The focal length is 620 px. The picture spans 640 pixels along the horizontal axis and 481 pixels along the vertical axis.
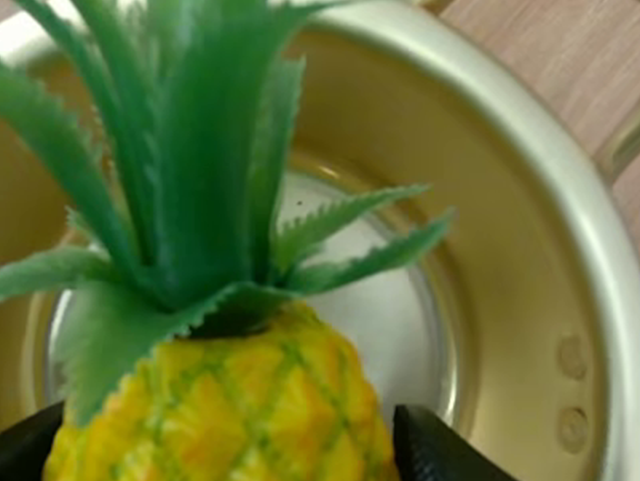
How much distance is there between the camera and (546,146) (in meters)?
0.117

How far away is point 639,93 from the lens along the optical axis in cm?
20.3

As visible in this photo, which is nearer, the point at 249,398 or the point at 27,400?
the point at 249,398

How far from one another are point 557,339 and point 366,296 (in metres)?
0.065

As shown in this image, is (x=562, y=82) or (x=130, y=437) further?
(x=562, y=82)

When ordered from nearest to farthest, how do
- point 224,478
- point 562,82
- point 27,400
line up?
point 224,478
point 27,400
point 562,82

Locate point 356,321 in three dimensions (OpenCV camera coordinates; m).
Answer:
(0.011, 0.024, 0.183)

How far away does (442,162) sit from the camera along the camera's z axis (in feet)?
0.466

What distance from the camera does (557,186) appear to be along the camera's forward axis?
117 mm

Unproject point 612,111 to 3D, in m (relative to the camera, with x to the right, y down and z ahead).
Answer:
(0.094, -0.042, 0.201)

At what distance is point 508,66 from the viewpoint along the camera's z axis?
7.89 inches

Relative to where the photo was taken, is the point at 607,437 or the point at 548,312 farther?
the point at 548,312

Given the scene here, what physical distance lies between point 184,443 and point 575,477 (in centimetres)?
8.2

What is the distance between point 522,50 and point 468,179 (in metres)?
0.085

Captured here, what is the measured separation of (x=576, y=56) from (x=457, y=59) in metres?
0.105

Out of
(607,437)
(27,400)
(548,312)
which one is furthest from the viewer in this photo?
(27,400)

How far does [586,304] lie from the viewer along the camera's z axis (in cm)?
12.0

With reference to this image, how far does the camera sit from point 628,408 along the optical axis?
0.113m

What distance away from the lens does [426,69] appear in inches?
4.73

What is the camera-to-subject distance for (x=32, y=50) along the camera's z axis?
11.9cm

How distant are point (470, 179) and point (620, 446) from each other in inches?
2.43

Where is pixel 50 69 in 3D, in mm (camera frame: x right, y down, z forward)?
(-53, -33, 120)

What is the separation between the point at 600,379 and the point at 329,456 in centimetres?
6.3
